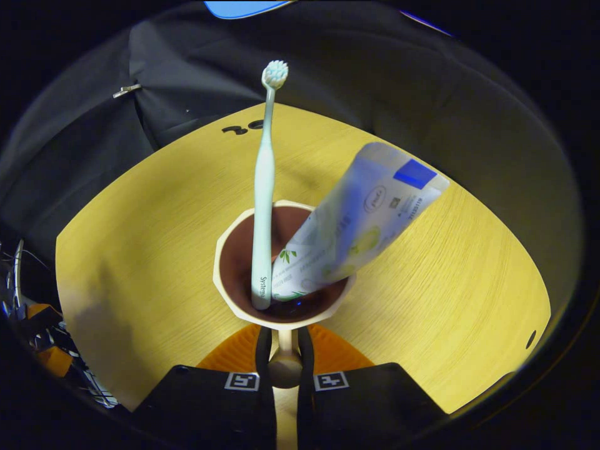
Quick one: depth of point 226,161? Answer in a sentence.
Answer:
In camera coordinates, point 226,161 has a depth of 342 millimetres.
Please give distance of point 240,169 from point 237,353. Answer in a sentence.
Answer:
The straight-line distance between point 240,169 and point 237,353 is 313 millimetres.
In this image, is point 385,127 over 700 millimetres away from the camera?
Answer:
No
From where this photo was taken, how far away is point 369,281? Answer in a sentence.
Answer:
The estimated depth of point 369,281 from the camera is 196 millimetres.
